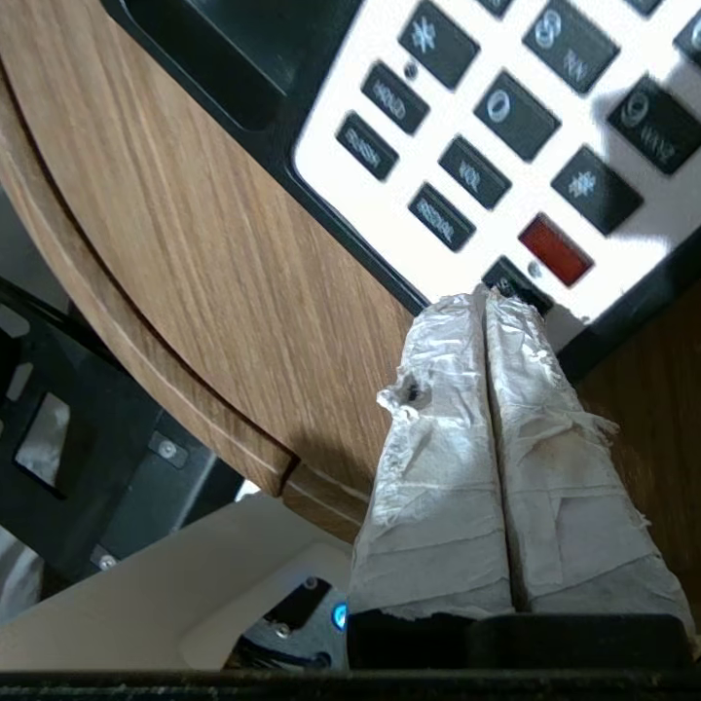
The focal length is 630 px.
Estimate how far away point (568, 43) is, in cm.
10.5
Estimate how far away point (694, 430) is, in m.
0.16
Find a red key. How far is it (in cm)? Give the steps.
Location: (556, 249)
Edge pixels: (529, 225), (581, 276)
Size in the image = sqrt((581 - 529)^2 + (276 - 225)^2) = 73 px
True size ≈ 1.4 cm
Depth = focal length * true size / size in the image = 630 * 1.4 / 73 = 12.1 cm
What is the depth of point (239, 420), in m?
0.22
